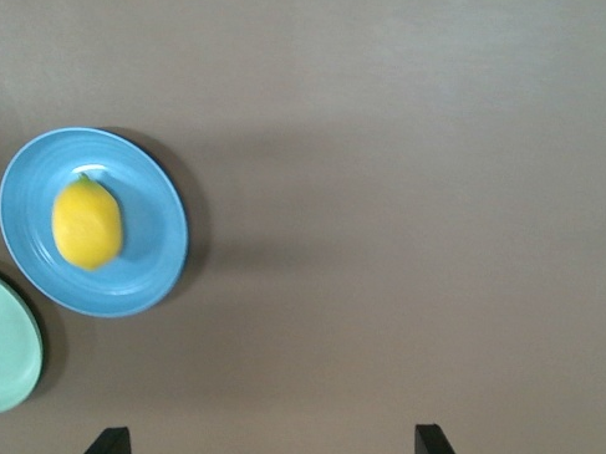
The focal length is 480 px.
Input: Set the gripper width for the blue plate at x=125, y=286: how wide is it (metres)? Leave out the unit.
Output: 0.201
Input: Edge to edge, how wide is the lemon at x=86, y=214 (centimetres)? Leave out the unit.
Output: 7.8
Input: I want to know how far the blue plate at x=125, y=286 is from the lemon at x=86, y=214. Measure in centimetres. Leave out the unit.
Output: 9.9
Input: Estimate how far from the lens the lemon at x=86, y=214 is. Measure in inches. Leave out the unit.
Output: 18.1
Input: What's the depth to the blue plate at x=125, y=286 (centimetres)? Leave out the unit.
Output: 52.4
